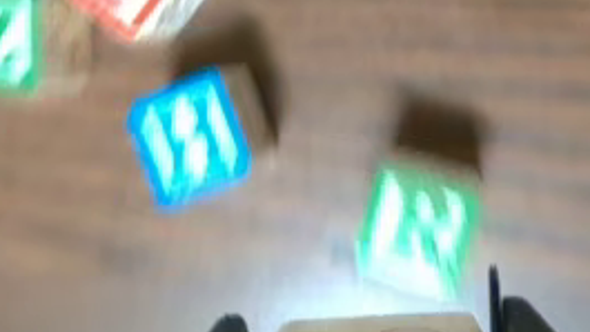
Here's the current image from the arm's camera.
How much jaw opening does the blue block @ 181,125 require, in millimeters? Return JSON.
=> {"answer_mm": 32}
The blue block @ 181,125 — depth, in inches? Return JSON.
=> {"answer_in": 8.3}
